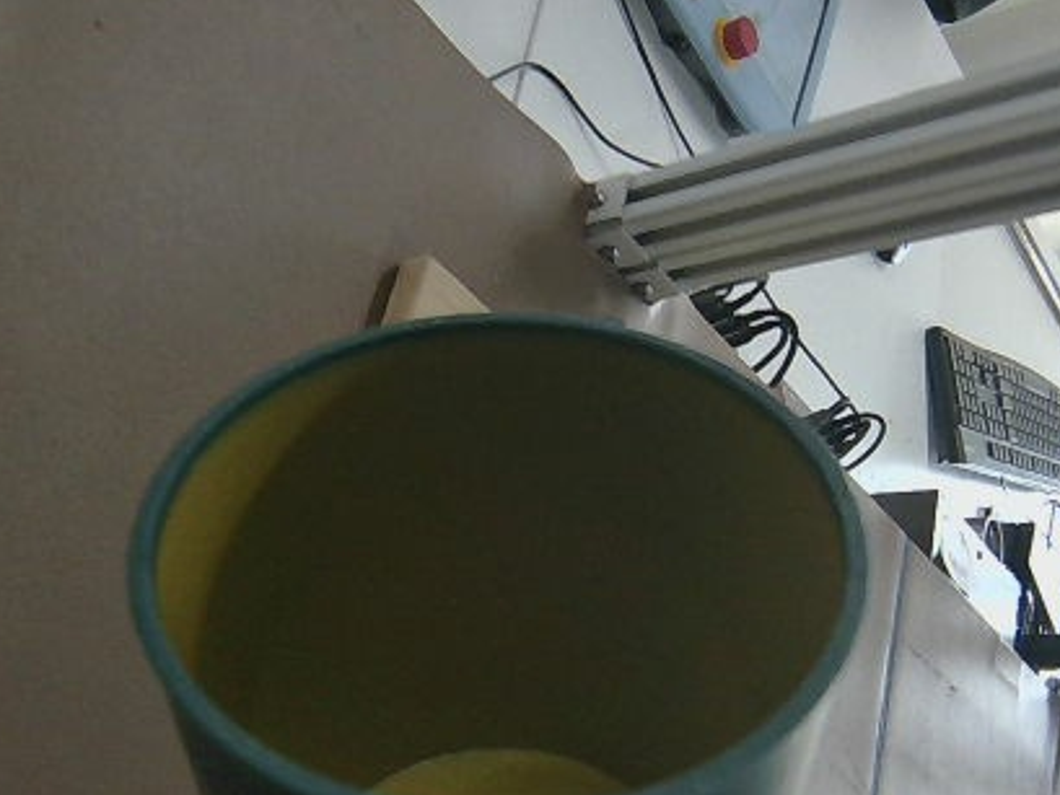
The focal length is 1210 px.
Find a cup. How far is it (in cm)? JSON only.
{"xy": [530, 749], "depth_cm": 19.5}
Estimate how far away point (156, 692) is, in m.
0.40
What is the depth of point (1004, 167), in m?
0.48
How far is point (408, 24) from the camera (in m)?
0.51
